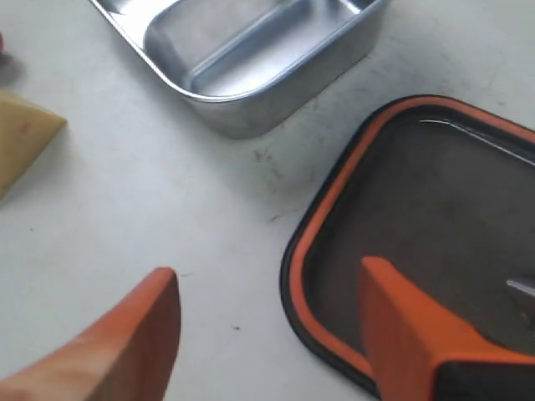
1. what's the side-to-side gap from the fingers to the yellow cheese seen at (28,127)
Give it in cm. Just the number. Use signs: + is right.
-13.7
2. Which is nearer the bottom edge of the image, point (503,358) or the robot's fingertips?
point (503,358)
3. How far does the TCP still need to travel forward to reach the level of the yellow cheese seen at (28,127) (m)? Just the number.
0.137
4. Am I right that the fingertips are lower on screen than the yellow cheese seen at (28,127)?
yes
